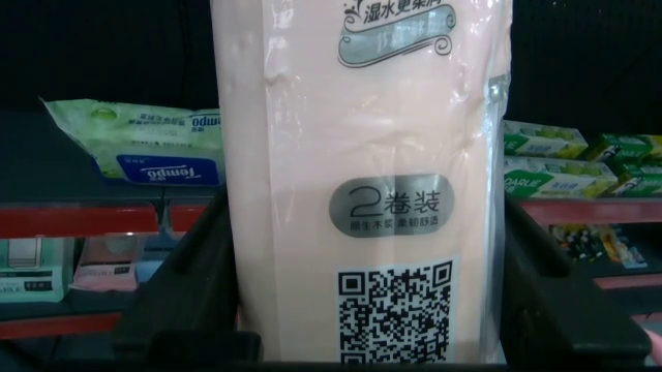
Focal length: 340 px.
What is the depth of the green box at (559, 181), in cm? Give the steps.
Physical size ~ 6.0 cm
Edges: (559, 197), (561, 159)
Size in pixels = sqrt((561 - 559)**2 + (197 - 159)**2) = 38 px
Distance = focal length * physical size / size in pixels = 340 * 6.0 / 38 = 53.7 cm
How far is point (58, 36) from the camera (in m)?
0.49
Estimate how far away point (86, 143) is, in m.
0.32
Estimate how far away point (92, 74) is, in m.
0.51
